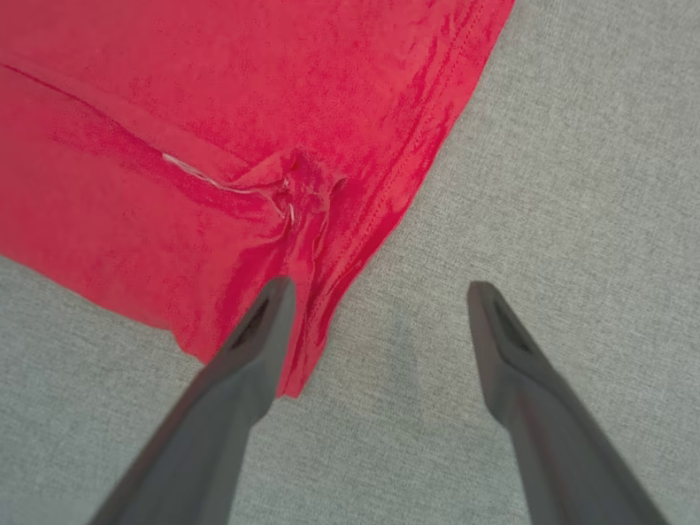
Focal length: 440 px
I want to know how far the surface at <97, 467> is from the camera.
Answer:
185 millimeters.
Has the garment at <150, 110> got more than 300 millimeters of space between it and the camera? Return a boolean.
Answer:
False
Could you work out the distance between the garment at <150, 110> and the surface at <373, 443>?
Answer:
167 millimeters.
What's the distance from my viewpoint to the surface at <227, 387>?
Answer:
77 millimeters.
